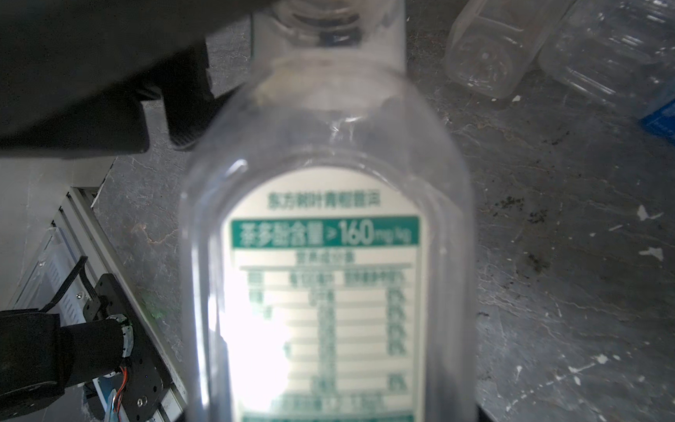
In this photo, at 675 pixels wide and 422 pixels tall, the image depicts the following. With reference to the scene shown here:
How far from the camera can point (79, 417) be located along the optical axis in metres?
0.375

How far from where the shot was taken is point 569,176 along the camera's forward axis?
0.196m

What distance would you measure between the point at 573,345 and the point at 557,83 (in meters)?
0.183

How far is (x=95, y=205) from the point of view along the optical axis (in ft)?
1.456

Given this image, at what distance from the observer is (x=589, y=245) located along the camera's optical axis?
0.186m

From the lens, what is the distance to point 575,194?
0.193 metres

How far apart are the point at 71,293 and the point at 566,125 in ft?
2.156

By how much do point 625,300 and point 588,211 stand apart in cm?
5.7

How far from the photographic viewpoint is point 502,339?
197 mm

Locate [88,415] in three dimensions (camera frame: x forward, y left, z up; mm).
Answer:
(367, 349, -268)

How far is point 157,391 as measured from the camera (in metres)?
0.309

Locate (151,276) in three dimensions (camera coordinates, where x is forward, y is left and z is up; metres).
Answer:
(0.358, 0.255, -0.084)

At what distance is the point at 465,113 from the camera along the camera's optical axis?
0.755 ft

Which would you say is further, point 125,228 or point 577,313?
point 125,228

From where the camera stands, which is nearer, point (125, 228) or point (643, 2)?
point (643, 2)

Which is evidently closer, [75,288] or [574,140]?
[574,140]

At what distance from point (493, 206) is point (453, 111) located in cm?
8.7

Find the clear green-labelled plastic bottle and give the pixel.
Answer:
(324,253)
